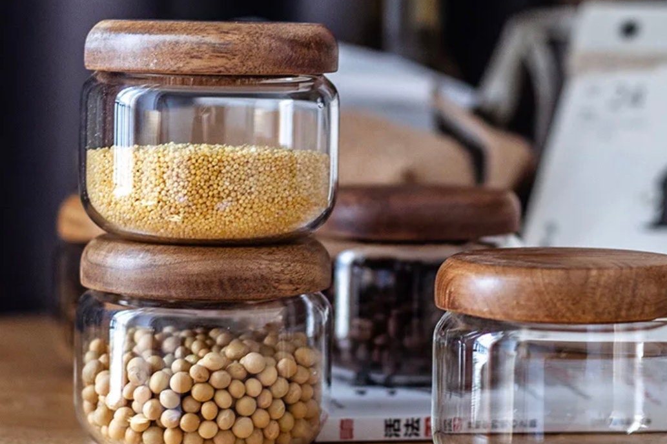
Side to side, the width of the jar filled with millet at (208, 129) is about 4 inches.
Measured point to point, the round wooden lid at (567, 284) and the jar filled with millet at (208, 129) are 6 inches apart.
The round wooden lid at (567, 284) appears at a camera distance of 26 inches.
